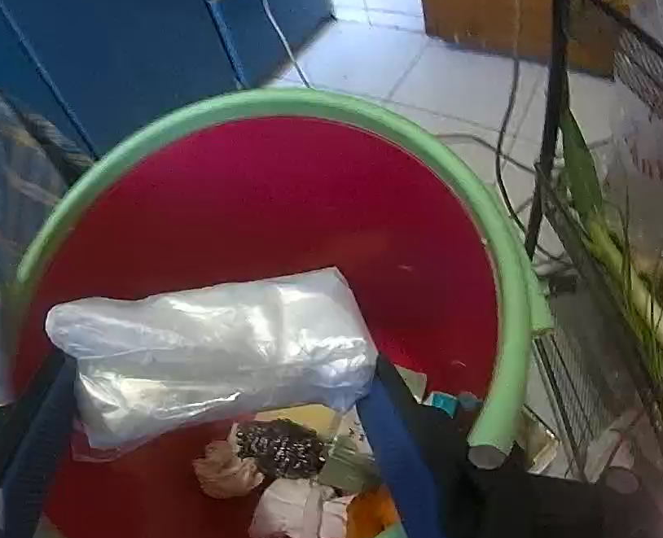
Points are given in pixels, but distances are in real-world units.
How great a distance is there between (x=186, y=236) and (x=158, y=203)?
3.1 centimetres

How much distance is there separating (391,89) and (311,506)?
0.94 meters

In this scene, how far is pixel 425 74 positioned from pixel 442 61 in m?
0.06

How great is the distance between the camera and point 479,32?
102.6cm

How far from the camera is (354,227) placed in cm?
29.5

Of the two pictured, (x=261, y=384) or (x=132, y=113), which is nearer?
(x=261, y=384)

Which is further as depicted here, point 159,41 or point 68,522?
point 159,41

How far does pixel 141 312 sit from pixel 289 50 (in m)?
1.19

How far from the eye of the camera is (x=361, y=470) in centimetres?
34.1

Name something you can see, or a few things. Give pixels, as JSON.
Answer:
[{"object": "clear plastic bag", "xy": [217, 343]}]

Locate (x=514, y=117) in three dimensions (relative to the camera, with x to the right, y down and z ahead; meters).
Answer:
(0.386, -0.294, 0.945)

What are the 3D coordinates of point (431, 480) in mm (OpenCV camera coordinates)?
(18, 35, 78)

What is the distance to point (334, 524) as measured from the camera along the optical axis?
1.079 feet

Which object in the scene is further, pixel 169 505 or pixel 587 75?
pixel 587 75

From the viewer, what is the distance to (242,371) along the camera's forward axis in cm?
10.0

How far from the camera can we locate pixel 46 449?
0.08 metres

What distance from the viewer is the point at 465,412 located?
0.33 meters

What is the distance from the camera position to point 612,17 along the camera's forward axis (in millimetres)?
238
